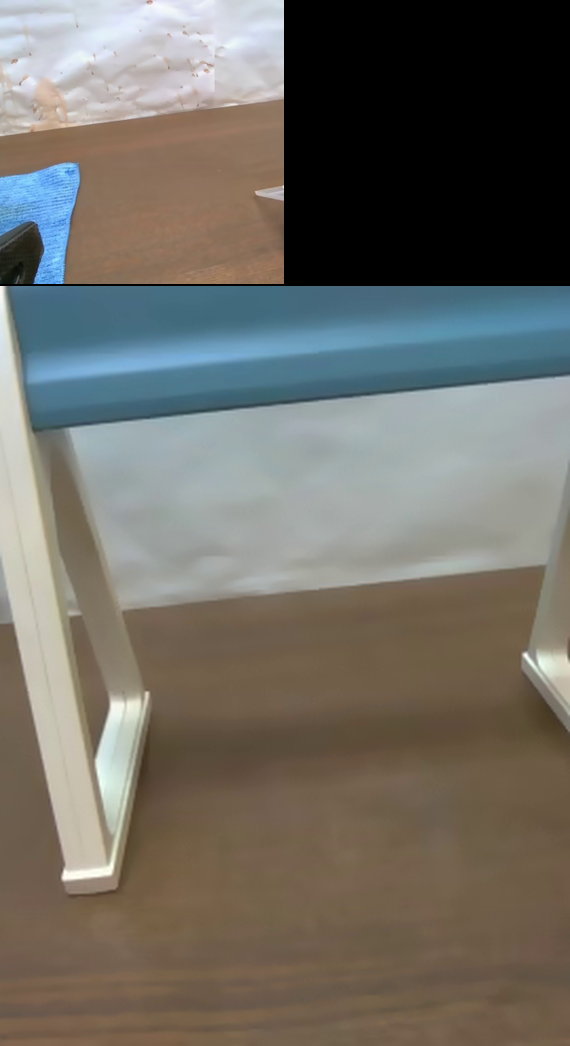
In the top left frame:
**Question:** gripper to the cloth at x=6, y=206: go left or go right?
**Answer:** Left, I think.

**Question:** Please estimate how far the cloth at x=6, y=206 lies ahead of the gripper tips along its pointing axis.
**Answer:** 7.9 in forward.

